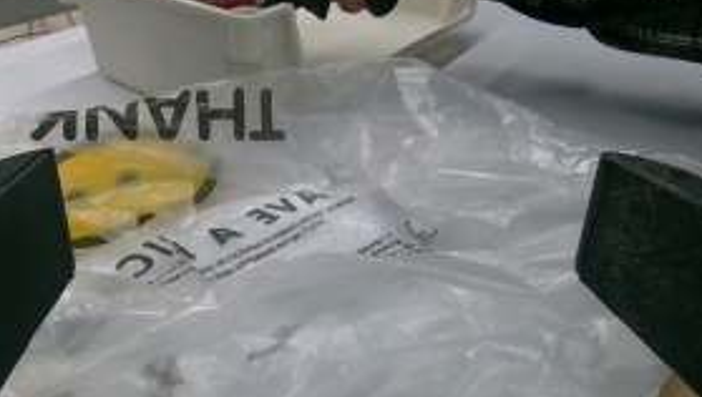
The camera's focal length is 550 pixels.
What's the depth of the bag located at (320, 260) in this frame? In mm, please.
Estimated at 237 millimetres.

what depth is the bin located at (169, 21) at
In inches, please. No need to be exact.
Around 12 inches.

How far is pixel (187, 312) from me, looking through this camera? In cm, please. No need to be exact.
Roughly 18 centimetres from the viewpoint.

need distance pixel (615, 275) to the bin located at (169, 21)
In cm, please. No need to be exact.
Straight line: 28 centimetres.

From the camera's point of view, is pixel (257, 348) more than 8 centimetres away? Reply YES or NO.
YES

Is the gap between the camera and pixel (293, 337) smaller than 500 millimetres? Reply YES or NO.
YES

